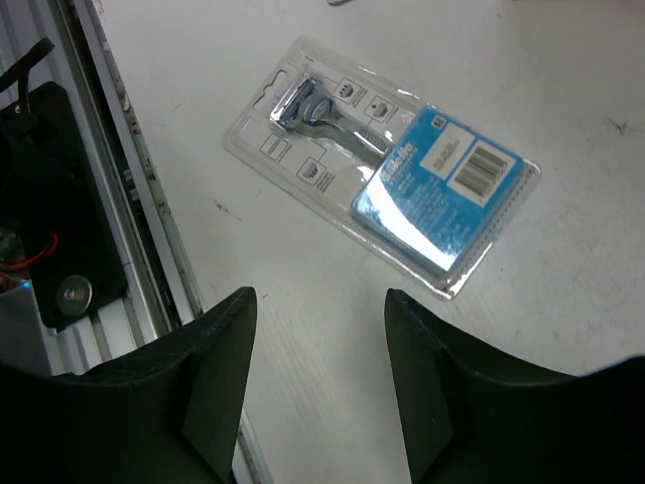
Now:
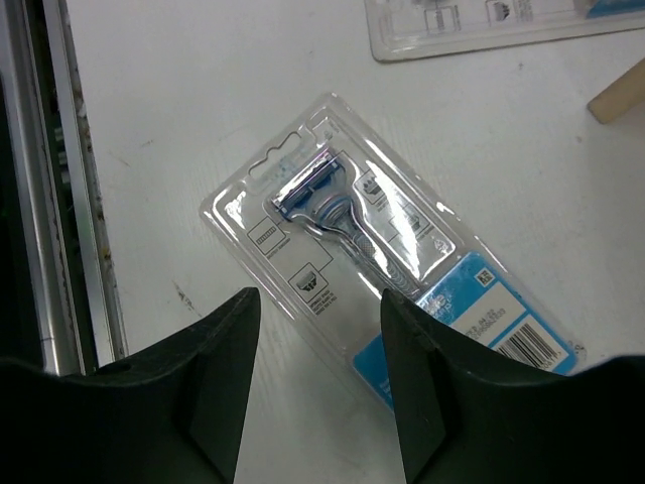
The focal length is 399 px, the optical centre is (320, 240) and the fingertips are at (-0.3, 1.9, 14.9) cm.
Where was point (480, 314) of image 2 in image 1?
[440, 148]
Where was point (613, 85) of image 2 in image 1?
out of view
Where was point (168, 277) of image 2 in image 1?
[208, 196]
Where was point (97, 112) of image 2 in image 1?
[137, 97]
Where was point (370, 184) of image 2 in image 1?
[344, 90]
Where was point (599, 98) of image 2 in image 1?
out of view
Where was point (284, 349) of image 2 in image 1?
[302, 225]
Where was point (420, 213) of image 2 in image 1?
[386, 100]
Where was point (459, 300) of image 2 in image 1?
[422, 144]
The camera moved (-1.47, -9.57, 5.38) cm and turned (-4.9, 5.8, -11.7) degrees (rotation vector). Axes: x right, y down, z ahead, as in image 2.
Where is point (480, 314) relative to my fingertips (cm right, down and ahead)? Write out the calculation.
Same point in image 1: (440, 148)
Lens distortion: small
With the camera's turn undone = (440, 148) rotated by (4.9, -5.8, 11.7) degrees = (419, 137)
Shift in y = 137 - 314 = -177 px
Pixels from centre = 137 - 240 = -103 px
Depth = (focal length × move down - pixels from centre × move ahead) / shift = (399 × (-9.57) - (-103) × 5.38) / (-177) = (-3818.43 - (-554.14)) / (-177) = -3264.29 / (-177) = 18.4 cm
Right of the camera = (x - centre x) × depth / focal length = (480 - 320) × 18.4 / 399 = 7.4 cm
Down from the camera = (y - centre y) × depth / focal length = (314 - 240) × 18.4 / 399 = 3.4 cm
From the fingertips = (right, down, depth) - fingertips = (7.4, 3.4, 18.4) - (-0.3, 1.9, 14.9) = (7.7, 1.5, 3.5) cm
Would the fingertips close on that exact spot? no
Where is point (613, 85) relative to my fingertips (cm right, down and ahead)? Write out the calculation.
Same point in image 1: out of view, so can't triangulate
Depth ≈ 19.7 cm
Right of the camera ≈ 14.7 cm
Down from the camera ≈ -7.8 cm
From the fingertips = (right, down, depth) - fingertips = (14.7, -7.8, 19.7) - (-0.3, 1.9, 14.9) = (15.0, -9.7, 4.8) cm
Would the fingertips close on that exact spot? no
